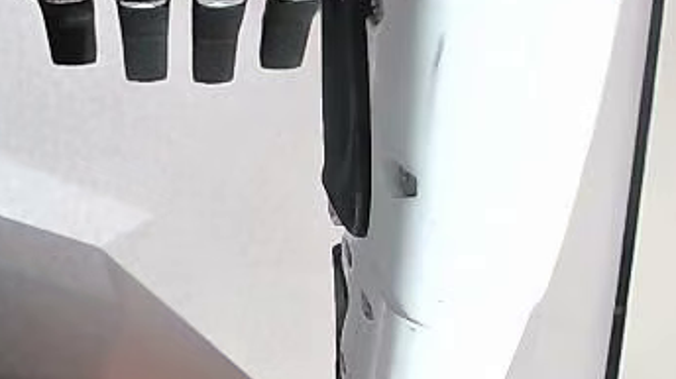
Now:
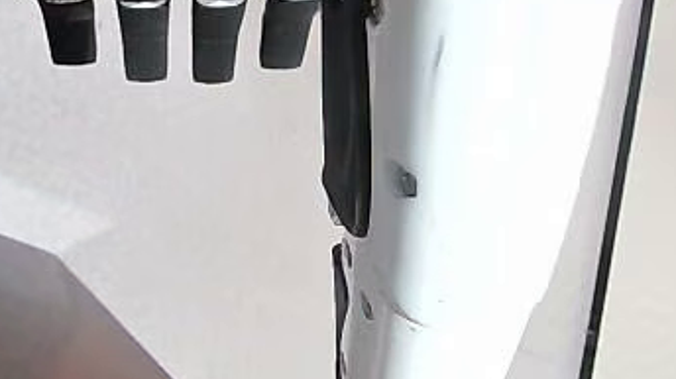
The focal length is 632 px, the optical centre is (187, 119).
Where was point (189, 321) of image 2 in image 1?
[228, 310]
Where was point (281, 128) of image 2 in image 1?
[309, 120]
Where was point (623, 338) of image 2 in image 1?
[650, 313]
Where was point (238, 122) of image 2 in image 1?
[267, 116]
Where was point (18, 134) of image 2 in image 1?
[61, 136]
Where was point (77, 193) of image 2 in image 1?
[118, 191]
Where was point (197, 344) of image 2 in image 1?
[237, 333]
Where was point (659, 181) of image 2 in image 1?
out of view
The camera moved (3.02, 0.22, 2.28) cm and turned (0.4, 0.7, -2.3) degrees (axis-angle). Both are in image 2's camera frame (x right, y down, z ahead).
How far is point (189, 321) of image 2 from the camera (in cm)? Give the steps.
Same point in image 1: (228, 310)
Lens distortion: small
Without the rotation = (228, 310) rotated by (-0.4, -0.7, 2.3) degrees = (213, 316)
Parallax in x = 213 − 189 = 24 px
Pixels from centre = 213 − 187 = 26 px
Depth = (focal length × move right − pixels from centre × move ahead) ÷ parallax = (632 × 3.02 − 26 × 2.28) ÷ 24 = (1908.64 − 59.28) ÷ 24 = 1849.36 ÷ 24 = 77.1 cm
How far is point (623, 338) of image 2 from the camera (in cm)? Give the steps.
Same point in image 1: (650, 313)
Lens distortion: small
Without the rotation = (650, 313) rotated by (-0.4, -0.7, 2.3) degrees = (631, 334)
Parallax in x = 631 − 623 = 8 px, too small to triangulate
Depth by eye ≈ 115.3 cm
